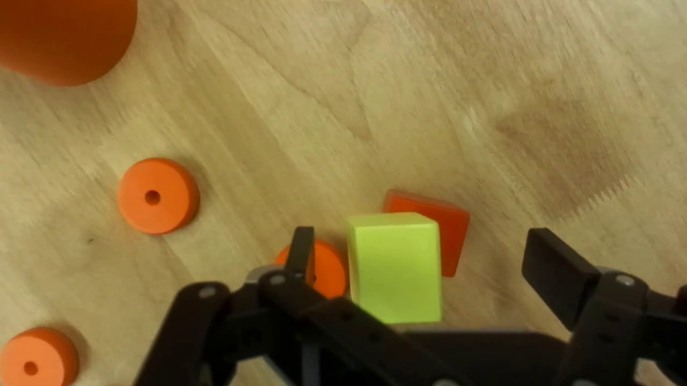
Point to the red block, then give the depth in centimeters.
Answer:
[453,233], 15.7 centimeters

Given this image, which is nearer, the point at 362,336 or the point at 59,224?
the point at 362,336

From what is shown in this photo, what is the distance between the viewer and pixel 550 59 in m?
0.179

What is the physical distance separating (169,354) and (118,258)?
14.1 centimetres

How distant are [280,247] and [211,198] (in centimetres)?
4.2

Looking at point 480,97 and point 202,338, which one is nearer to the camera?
point 202,338

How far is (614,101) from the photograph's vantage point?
180 mm

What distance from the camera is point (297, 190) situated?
0.193 m

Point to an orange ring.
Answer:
(331, 267)

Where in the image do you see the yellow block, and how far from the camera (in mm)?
(396, 273), 130 mm

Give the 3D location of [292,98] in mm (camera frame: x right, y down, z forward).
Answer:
(-25, -46, 188)

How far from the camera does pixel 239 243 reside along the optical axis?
19.8cm

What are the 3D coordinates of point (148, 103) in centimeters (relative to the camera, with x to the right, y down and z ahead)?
(-9.6, -4.5, 19.3)

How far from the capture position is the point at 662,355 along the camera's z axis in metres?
0.114

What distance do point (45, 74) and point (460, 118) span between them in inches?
7.50

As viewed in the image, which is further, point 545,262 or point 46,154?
point 46,154

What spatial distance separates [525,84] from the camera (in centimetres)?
18.1

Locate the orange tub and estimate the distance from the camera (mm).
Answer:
[64, 37], 166 mm

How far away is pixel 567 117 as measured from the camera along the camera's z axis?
0.596 feet

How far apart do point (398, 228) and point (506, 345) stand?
0.049 meters

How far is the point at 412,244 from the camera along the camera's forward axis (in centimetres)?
12.9
